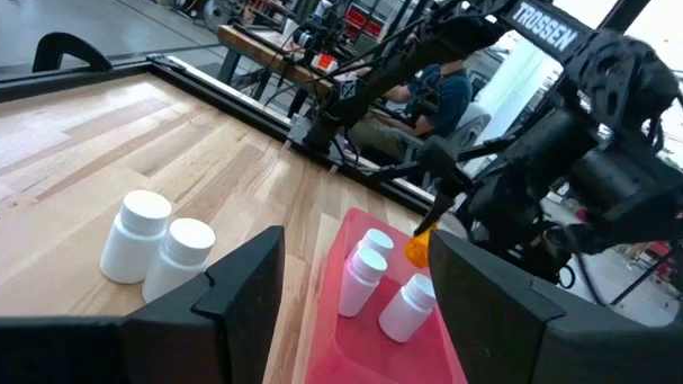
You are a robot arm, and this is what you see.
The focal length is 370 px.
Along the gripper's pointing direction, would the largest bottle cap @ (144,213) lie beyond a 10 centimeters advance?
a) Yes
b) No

a) Yes

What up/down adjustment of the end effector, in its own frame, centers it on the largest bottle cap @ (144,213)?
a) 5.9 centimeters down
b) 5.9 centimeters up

a) 5.9 centimeters down

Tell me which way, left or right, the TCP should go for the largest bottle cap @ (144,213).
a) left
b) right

a) left

